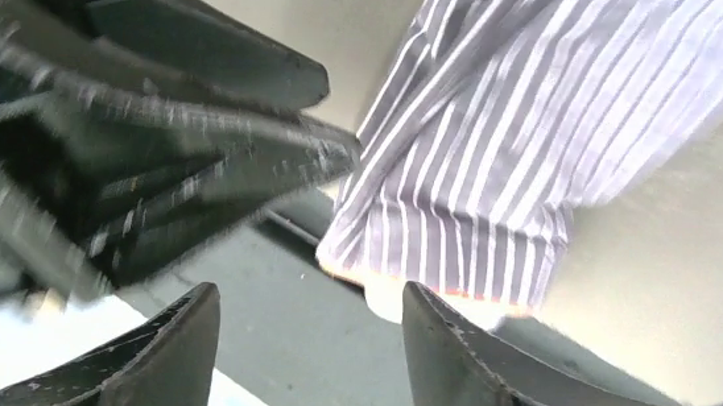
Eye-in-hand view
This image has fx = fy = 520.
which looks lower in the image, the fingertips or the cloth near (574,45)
the fingertips
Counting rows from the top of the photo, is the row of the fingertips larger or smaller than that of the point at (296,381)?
smaller
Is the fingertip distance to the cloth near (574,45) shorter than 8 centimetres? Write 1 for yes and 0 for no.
0
